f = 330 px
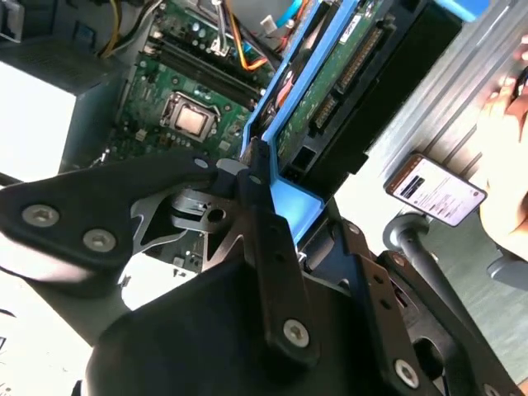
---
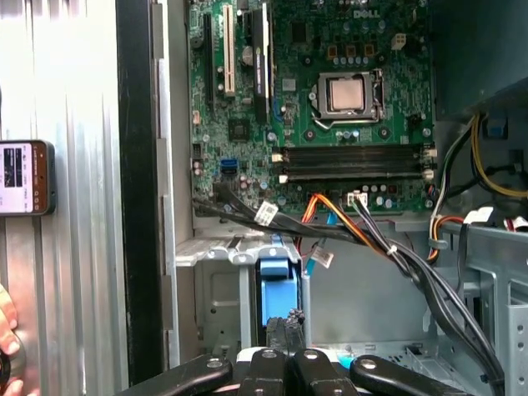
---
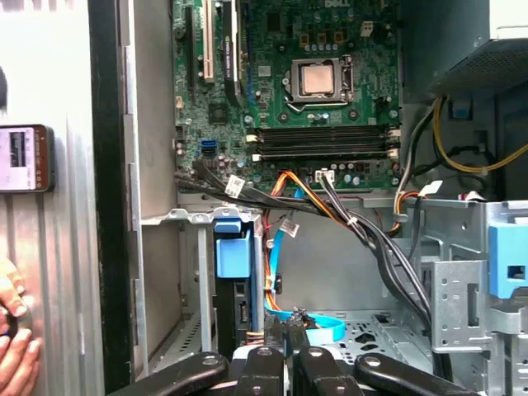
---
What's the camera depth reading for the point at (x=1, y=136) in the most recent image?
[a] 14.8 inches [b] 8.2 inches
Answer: [a]
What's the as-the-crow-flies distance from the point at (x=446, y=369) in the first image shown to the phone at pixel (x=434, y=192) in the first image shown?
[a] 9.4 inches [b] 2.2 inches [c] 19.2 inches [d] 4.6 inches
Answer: [c]
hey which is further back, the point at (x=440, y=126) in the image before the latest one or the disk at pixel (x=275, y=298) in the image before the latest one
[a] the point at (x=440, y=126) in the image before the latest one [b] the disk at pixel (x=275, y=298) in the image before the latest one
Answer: [a]
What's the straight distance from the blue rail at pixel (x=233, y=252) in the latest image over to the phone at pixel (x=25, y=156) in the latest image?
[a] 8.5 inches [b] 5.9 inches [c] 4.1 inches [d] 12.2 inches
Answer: [d]
